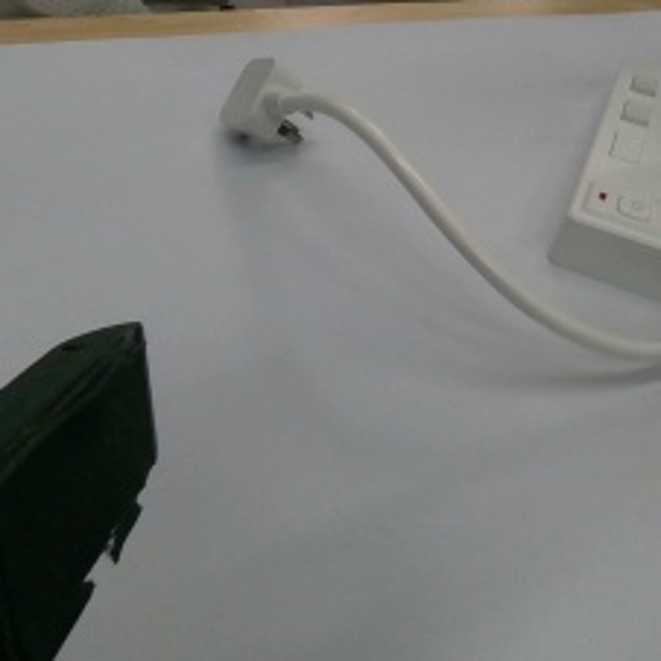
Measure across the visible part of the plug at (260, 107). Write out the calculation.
True span ≈ 4.0 cm
Edge pixels: (260, 59), (260, 141)
Apparent span = 141 - 59 = 82 px
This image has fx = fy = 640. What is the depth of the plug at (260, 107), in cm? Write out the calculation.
Depth = focal length * true span / apparent span = 640 * 4.0 / 82 = 31.2 cm
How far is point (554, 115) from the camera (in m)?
0.38
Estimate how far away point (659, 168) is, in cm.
29.5
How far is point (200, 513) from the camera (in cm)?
17.2
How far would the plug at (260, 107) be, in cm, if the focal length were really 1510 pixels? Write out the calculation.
Depth = focal length * true span / apparent span = 1510 * 4.0 / 82 = 73.7 cm
